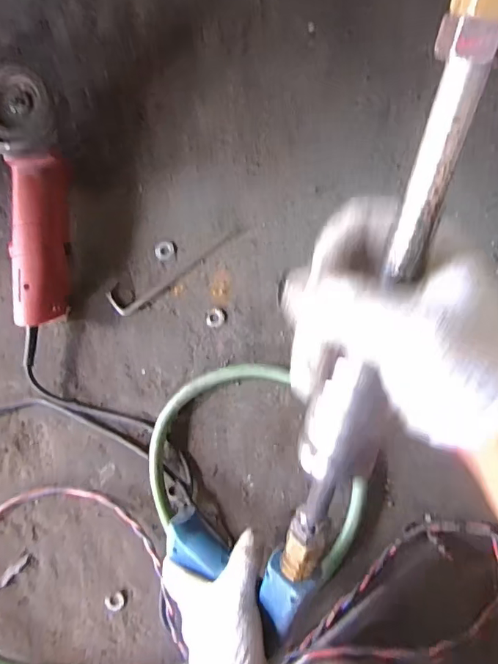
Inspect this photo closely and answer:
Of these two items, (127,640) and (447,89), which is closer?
(447,89)

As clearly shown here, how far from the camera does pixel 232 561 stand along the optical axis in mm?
417

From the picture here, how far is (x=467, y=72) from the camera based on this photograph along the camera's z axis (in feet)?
0.554

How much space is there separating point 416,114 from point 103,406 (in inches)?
20.62

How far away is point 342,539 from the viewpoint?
535mm

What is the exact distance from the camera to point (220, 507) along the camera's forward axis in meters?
0.562

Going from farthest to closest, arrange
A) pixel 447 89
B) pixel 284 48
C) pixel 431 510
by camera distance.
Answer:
pixel 284 48 → pixel 431 510 → pixel 447 89

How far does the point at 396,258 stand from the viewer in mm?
212

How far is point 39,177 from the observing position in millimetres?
545

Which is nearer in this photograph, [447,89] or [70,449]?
[447,89]

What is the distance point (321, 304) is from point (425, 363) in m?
0.050

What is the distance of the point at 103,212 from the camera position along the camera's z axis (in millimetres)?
608

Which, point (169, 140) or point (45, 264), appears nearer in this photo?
point (45, 264)

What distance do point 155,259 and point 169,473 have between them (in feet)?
0.857

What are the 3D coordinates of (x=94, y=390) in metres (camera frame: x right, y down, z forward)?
(-0.190, 0.072, 0.591)

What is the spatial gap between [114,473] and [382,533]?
322mm

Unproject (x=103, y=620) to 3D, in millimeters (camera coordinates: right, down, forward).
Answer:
(-173, 343, 566)

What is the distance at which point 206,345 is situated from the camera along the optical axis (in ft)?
1.911

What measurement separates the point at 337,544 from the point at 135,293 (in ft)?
1.236

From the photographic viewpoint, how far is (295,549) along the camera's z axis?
1.131 ft

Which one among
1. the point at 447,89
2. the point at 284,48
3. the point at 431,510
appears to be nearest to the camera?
the point at 447,89

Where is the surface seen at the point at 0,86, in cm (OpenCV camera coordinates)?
(-26.7, -26.4, 52.0)

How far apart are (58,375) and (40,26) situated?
1.508ft
